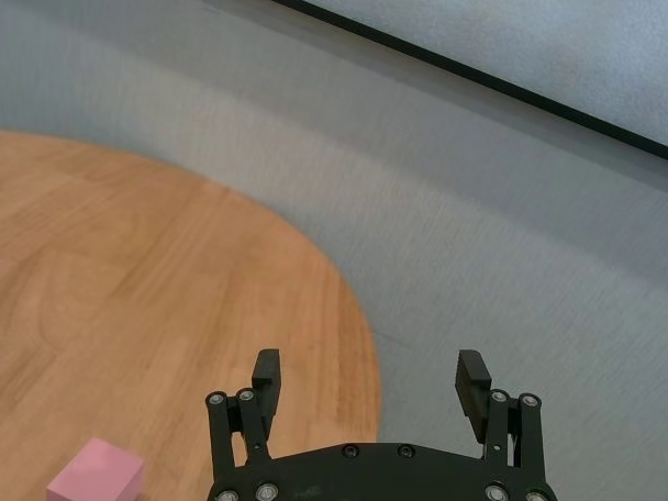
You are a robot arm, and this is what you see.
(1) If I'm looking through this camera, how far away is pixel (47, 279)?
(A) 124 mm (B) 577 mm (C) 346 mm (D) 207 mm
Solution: (C) 346 mm
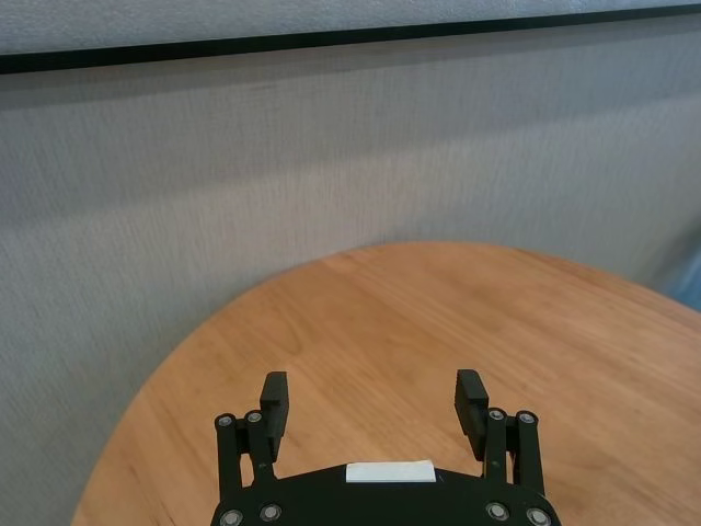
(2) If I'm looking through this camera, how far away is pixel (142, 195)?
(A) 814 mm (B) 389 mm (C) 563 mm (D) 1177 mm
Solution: (B) 389 mm
